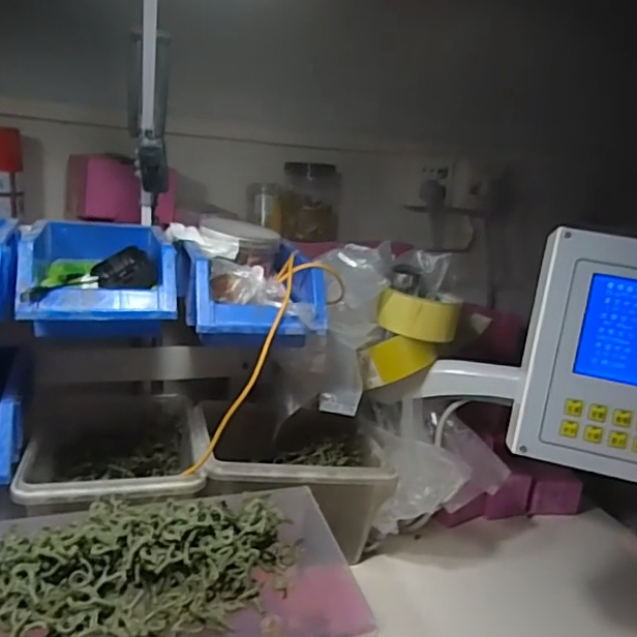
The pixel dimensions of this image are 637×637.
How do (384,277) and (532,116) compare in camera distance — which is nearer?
(384,277)

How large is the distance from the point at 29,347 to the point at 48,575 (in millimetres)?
286

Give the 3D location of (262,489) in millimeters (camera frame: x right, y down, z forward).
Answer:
(-53, 160, 537)

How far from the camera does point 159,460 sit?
2.015ft

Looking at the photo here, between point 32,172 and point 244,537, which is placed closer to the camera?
point 244,537

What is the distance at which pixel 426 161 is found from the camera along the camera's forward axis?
990mm

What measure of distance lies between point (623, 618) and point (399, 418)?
0.979 ft

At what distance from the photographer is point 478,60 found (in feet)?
3.102

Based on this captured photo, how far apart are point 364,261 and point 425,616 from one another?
0.359 metres

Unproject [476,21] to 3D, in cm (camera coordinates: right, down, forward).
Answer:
(25.4, -48.0, 92.5)

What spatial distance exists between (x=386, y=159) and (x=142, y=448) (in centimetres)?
62.7

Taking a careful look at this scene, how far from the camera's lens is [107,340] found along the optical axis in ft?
2.093

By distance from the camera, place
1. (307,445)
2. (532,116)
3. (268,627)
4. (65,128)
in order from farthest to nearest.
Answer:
(532,116) > (65,128) > (307,445) > (268,627)

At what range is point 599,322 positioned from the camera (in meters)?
0.448

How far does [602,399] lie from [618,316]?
0.215 feet

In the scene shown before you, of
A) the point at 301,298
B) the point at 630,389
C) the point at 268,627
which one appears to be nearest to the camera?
the point at 268,627

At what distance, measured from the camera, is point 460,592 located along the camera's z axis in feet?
1.949

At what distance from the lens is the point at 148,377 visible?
66.3cm

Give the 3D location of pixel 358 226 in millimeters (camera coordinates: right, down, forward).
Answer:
(69, -158, 991)

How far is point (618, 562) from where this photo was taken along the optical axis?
2.148ft

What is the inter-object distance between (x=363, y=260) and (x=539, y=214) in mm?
710

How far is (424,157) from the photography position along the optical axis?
0.987 metres
